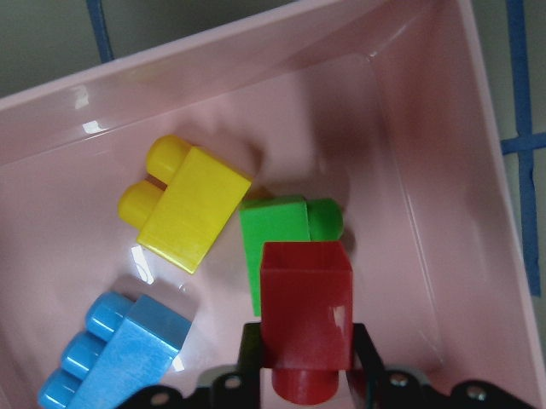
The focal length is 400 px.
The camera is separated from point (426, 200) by 0.23m.
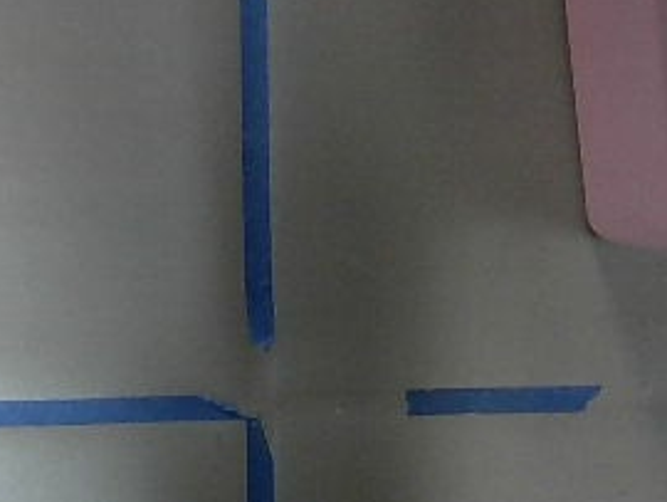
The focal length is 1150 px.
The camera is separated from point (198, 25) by 0.43m.
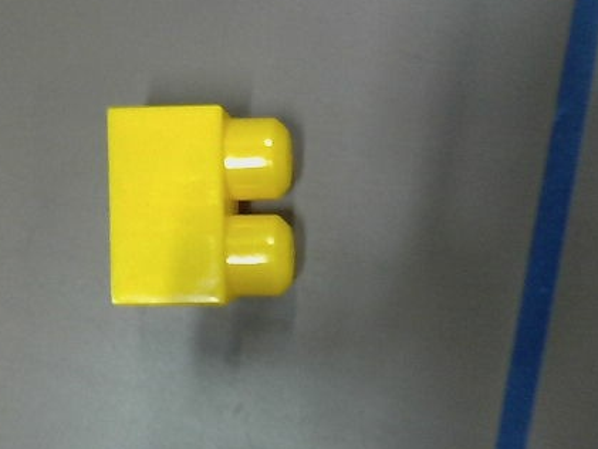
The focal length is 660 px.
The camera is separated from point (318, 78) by 0.23m.
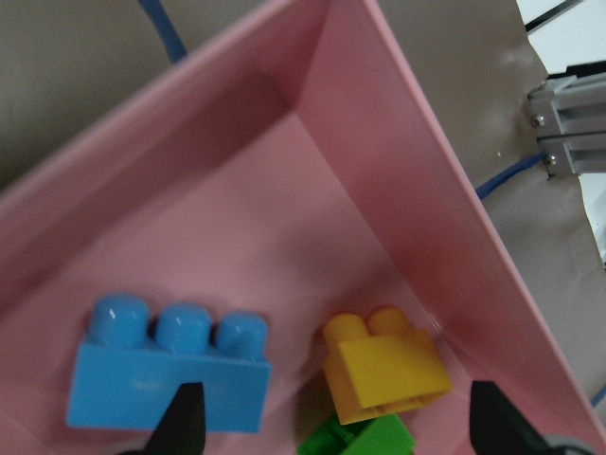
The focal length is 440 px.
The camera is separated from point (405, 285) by 0.31m.
